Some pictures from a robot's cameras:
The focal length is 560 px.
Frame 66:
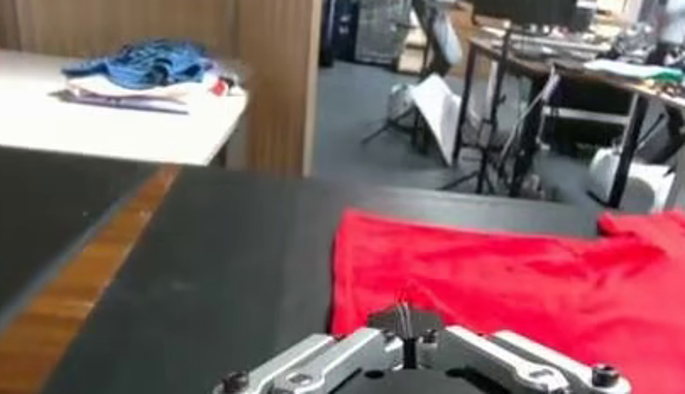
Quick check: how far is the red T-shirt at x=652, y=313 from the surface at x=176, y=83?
75.6 centimeters.
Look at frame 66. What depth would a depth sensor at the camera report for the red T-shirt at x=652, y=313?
46.7 centimeters.
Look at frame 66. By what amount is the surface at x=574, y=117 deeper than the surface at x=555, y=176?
59.2 centimeters.
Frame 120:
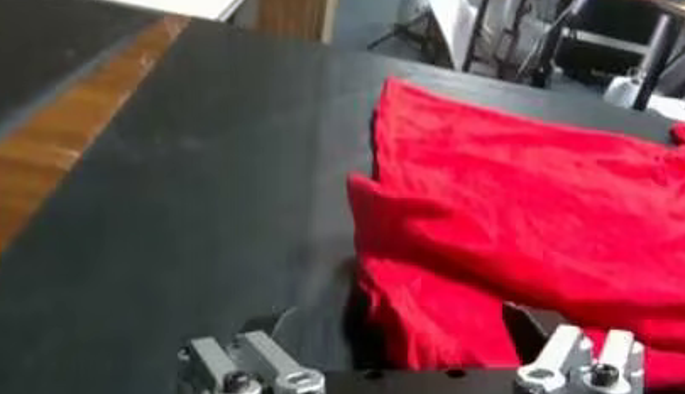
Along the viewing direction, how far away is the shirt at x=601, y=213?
36.6 centimeters.
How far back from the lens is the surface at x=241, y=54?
50.9 centimeters.
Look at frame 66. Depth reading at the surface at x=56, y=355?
36.5 centimeters.
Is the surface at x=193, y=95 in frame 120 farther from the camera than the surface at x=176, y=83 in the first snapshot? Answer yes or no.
No.
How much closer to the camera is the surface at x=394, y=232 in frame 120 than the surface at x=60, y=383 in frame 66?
6.0 centimeters.
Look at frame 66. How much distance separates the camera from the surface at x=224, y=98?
102.9 centimeters.
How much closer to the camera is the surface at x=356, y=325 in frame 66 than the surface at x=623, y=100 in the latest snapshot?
238.7 centimeters.
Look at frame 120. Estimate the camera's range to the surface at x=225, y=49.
51.0 centimeters.
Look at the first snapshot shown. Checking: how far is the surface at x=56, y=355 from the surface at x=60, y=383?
2.7 centimeters.
